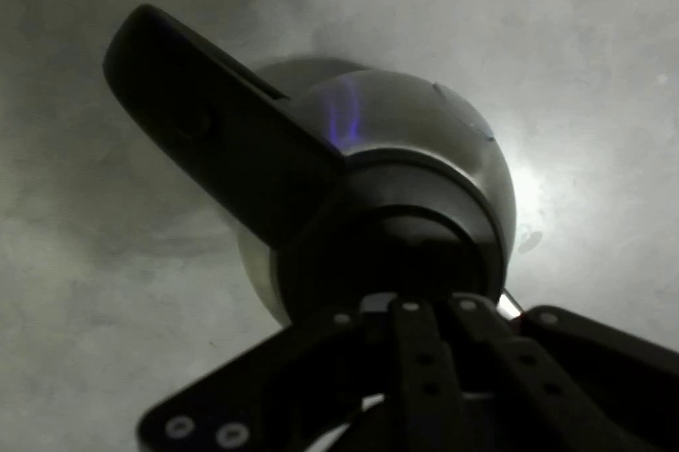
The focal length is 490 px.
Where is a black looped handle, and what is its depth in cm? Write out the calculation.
Pixel: (195, 98)
Opposite edges: (120, 28), (316, 209)
Size in the image = √((316 − 120)² + (209 − 28)²) = 267 px
Real size ≈ 10.0 cm
Distance from the camera = focal length × real size / size in the image = 490 × 10.0 / 267 = 18.4 cm
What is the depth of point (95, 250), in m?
0.428
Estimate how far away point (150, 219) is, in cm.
41.6
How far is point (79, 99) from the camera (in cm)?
39.8
